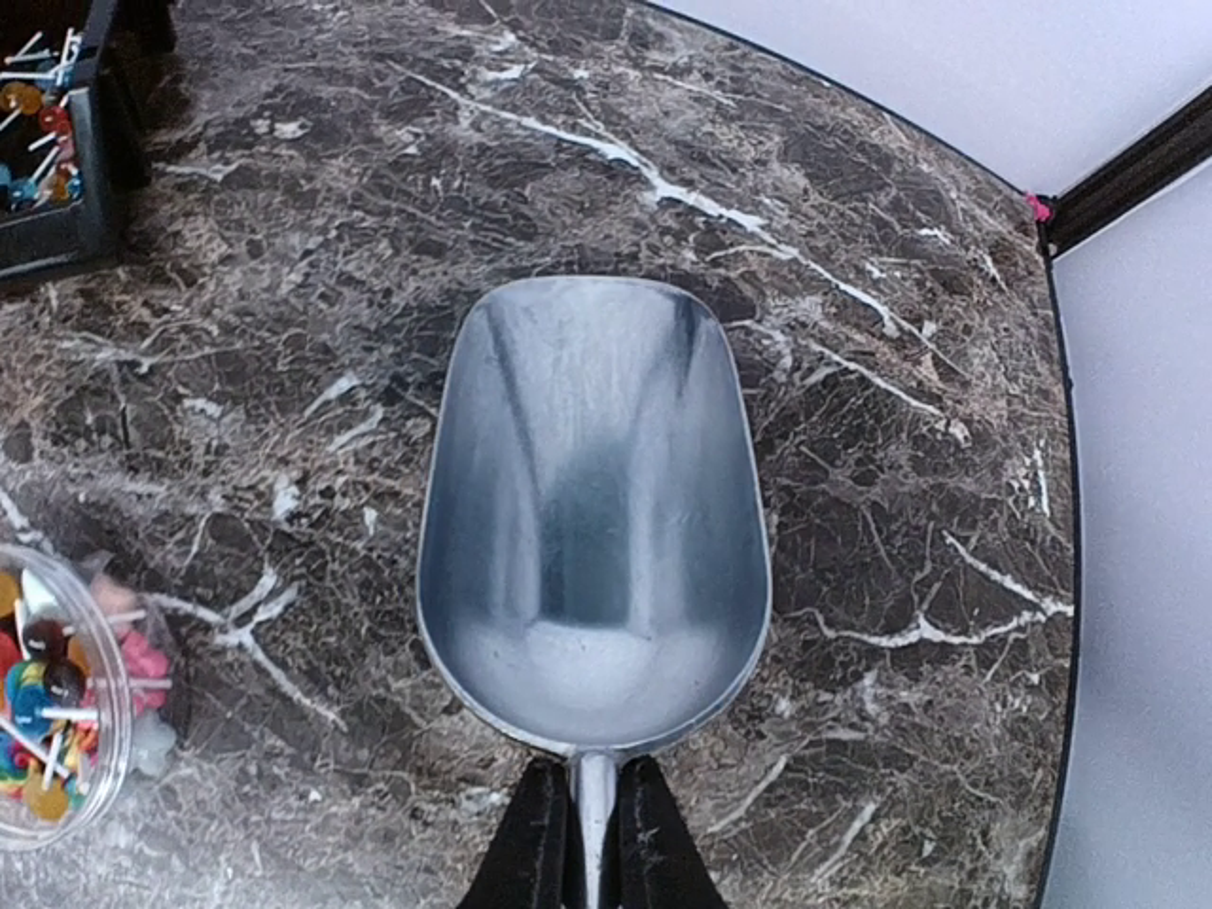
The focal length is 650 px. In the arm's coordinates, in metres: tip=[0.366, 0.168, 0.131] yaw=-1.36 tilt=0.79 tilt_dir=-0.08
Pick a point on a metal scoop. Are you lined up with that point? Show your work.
Metal scoop: pixel (595, 569)
Going straight down, the gripper lands at: (590, 785)
Error right in the image ≈ 0.006 m
Error up in the image ≈ 0.038 m
Image right, in the arm's axes = (cos(yaw), sin(yaw)) = (cos(-1.36), sin(-1.36)) = (0.209, -0.978)
Image up, in the arm's axes = (-sin(yaw), cos(yaw)) = (0.978, 0.209)
Move = error right · image right + error up · image up = 0.006 · (0.209, -0.978) + 0.038 · (0.978, 0.209) = (0.038, 0.002) m
Goal = tip + move = (0.366, 0.168) + (0.038, 0.002) = (0.404, 0.170) m
Length of the move = √(0.038² + 0.002²) = 0.038 m
Lined up (within 0.02 m)? 0.038 ≥ 0.02, so no
